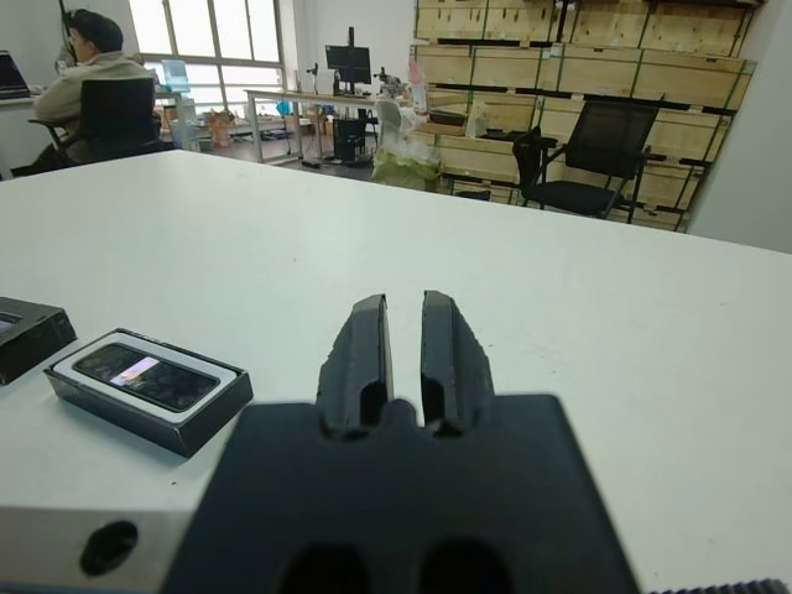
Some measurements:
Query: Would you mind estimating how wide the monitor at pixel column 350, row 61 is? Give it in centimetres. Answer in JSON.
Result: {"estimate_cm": 36.3}
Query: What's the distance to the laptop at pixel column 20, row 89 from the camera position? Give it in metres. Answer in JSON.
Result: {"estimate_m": 1.825}
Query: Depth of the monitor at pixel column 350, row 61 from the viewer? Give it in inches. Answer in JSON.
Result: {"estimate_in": 126.0}
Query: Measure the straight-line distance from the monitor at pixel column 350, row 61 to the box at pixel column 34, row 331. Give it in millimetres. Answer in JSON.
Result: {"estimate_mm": 3733}
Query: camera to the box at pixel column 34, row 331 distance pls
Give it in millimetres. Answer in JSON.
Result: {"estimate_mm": 233}
